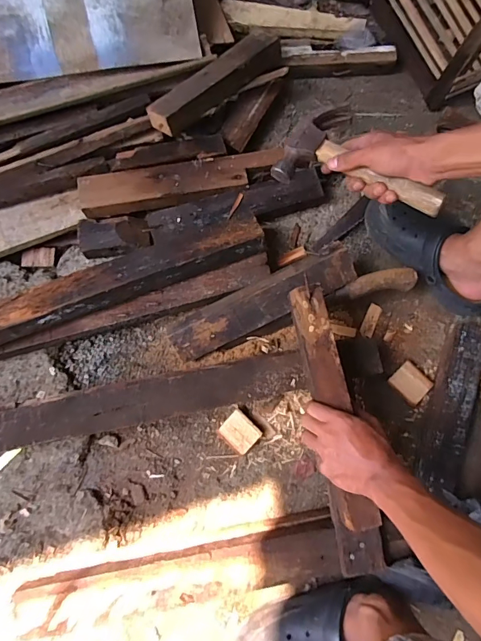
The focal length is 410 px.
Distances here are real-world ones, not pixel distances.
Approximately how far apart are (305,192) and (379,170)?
0.26 meters

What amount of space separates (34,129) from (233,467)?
68.6 cm

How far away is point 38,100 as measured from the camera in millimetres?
722

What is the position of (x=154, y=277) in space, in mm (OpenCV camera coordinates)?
(-134, -69, 650)

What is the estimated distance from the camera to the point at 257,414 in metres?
0.71

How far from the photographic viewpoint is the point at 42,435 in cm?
61.1

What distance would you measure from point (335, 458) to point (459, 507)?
23.2 cm

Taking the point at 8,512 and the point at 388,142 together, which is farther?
the point at 8,512

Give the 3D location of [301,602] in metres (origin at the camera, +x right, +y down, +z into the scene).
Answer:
(0.093, 0.416, 0.617)

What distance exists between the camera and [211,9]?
2.542 feet

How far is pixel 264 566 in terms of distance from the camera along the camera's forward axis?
58.7 cm

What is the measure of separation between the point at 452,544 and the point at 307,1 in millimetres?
984

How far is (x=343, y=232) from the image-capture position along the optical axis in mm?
749

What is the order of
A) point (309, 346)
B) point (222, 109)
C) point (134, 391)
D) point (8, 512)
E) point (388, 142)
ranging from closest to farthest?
point (388, 142) → point (309, 346) → point (134, 391) → point (8, 512) → point (222, 109)

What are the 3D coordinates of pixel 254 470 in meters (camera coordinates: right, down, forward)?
(0.027, 0.251, 0.698)

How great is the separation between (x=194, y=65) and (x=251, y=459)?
701 millimetres

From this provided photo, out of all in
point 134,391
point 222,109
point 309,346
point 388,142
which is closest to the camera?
point 388,142

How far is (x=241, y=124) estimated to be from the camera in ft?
2.44

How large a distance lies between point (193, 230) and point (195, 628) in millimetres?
630

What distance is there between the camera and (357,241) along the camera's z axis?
76.3 centimetres

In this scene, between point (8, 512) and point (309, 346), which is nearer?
point (309, 346)

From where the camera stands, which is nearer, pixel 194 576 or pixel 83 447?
pixel 194 576

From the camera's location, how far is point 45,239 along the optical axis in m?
0.73
